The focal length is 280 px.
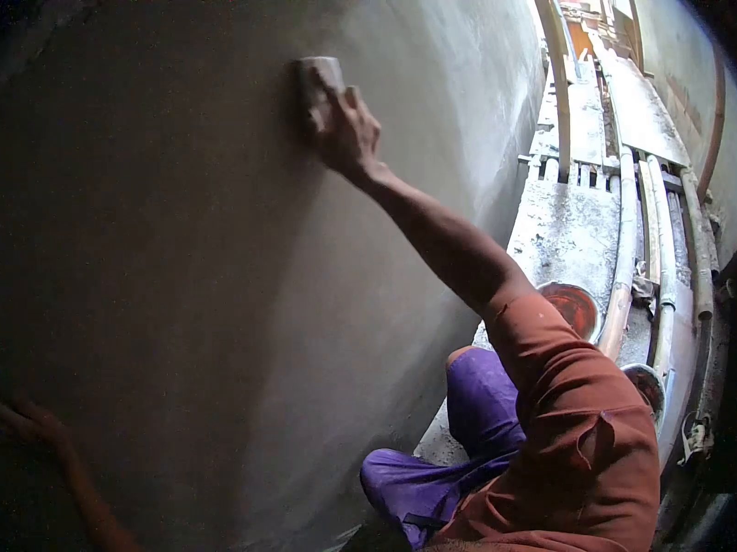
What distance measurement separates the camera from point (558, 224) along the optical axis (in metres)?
0.909

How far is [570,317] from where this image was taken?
704 mm

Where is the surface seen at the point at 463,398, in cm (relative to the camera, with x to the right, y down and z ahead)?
(21.5, 27.1, 56.5)

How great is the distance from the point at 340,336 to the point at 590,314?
689mm

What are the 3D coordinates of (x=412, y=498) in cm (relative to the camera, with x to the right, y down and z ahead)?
(10.7, 49.0, 48.0)

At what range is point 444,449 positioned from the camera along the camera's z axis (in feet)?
2.404

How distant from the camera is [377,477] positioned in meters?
0.564

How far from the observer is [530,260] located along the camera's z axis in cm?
90.6

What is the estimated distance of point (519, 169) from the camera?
134.7 cm

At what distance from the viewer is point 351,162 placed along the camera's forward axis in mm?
370

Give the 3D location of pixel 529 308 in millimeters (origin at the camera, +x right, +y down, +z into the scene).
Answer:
(166, 32, 257)

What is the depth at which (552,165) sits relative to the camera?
42.13 inches

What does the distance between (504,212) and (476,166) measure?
0.555 m

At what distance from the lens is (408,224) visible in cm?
38.6

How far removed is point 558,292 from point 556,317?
1.836ft

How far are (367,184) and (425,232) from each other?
0.104 m

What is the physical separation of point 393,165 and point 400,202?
0.344 meters
